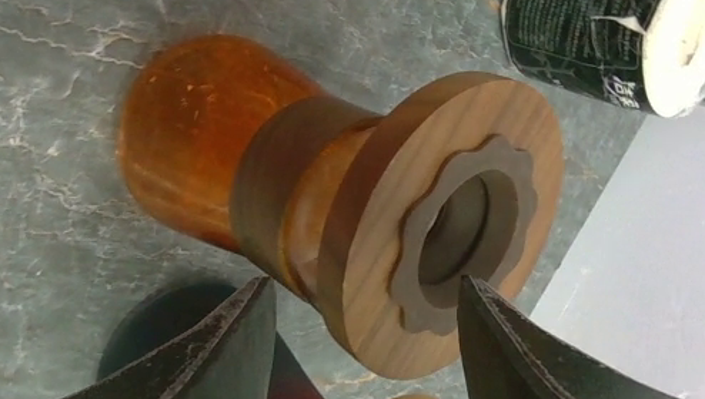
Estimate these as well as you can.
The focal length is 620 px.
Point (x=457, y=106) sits 16 cm from the camera.
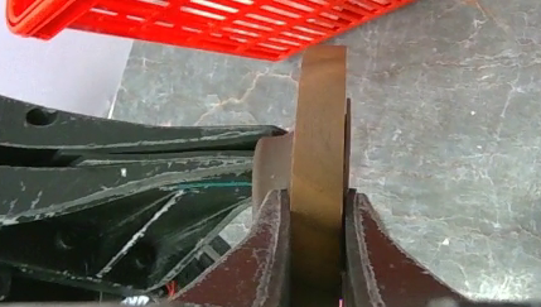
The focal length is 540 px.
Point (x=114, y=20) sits 39 cm from the camera.
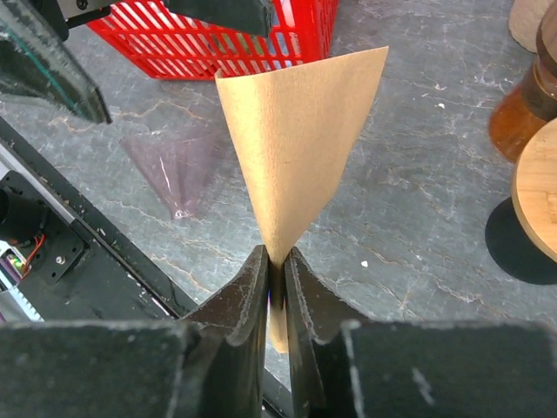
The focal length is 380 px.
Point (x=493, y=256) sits 36 cm from the camera.
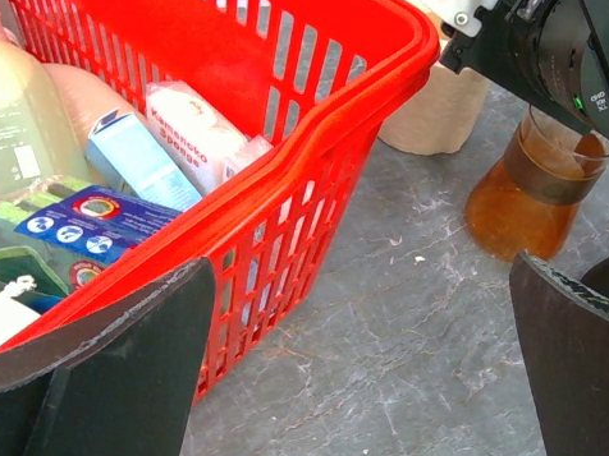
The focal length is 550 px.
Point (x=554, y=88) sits 19 cm from the camera.
